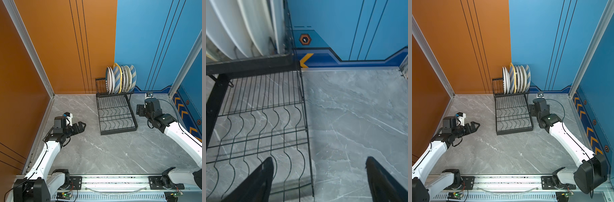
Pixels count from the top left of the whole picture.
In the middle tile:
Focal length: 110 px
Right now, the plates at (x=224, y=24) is 16.8 cm from the gripper tips.
